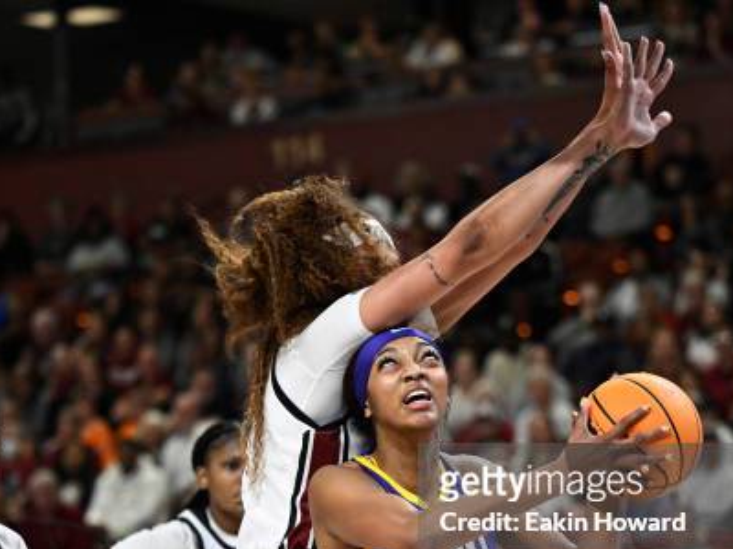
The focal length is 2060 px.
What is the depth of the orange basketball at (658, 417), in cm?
465.6
